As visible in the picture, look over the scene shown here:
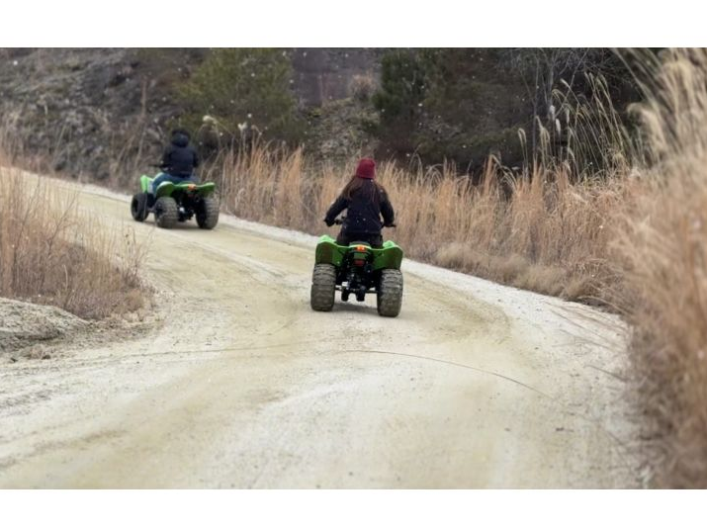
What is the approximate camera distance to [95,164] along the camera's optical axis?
29866mm

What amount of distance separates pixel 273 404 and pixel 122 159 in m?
21.9

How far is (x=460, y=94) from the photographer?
79.0 ft

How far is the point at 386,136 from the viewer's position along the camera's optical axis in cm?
2520

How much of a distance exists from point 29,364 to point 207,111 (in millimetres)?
17258

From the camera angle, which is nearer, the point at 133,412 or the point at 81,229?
the point at 133,412

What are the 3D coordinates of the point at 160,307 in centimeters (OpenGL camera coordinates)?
(-231, -50, -1300)

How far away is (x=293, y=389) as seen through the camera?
29.8 ft

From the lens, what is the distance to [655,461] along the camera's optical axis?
661 cm

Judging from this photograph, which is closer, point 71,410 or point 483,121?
point 71,410

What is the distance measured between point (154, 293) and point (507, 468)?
748 centimetres

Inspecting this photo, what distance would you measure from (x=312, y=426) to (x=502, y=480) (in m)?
1.64

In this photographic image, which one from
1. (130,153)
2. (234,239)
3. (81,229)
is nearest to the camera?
(81,229)

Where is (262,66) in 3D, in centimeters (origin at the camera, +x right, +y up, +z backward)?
(-220, 480, -2633)

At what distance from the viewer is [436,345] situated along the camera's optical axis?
35.4ft

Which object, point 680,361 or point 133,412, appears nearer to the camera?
point 680,361

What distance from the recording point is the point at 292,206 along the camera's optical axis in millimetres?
21199

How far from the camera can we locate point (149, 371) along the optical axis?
9837 millimetres

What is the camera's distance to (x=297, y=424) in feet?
26.4

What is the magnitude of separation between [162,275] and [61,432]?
6.78 meters

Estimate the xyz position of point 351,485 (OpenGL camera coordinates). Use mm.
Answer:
(-13, -1399, -6914)

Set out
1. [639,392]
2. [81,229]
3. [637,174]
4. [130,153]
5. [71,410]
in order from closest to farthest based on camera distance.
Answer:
[639,392]
[71,410]
[637,174]
[81,229]
[130,153]

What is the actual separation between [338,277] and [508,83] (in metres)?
11.8
